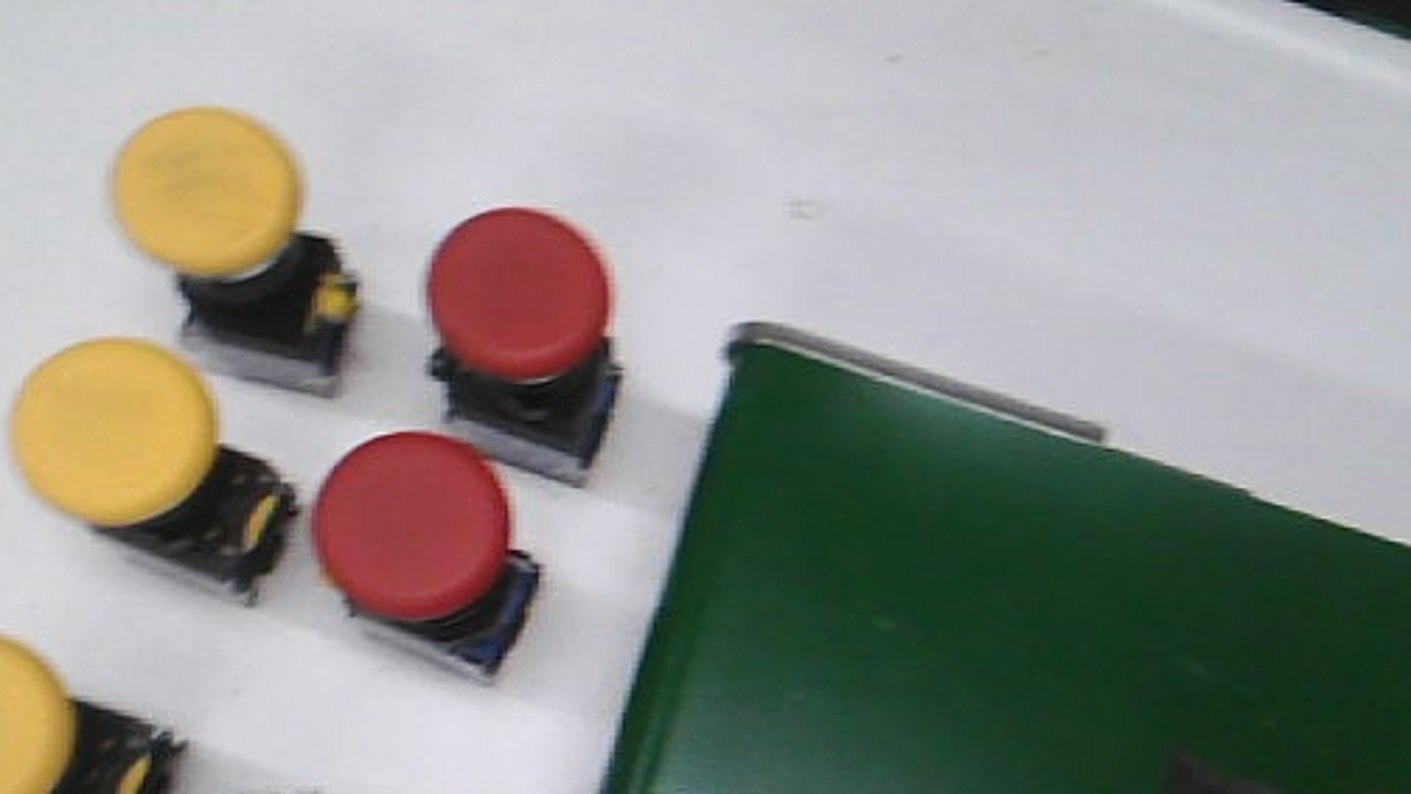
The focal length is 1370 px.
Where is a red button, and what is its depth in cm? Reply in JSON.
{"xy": [410, 512], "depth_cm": 26.1}
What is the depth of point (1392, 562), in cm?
28.5
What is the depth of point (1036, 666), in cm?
27.3
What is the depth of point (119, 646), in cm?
32.1
